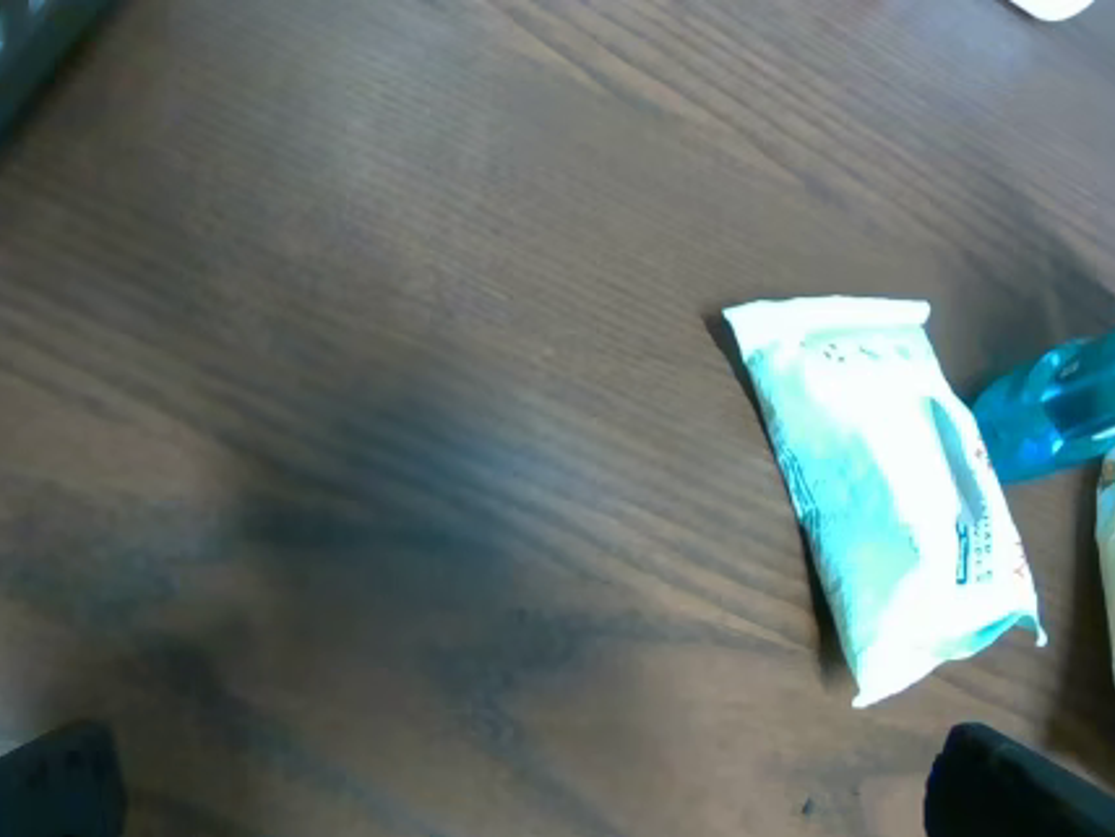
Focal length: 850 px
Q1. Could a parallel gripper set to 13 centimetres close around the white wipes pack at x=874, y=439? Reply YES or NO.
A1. YES

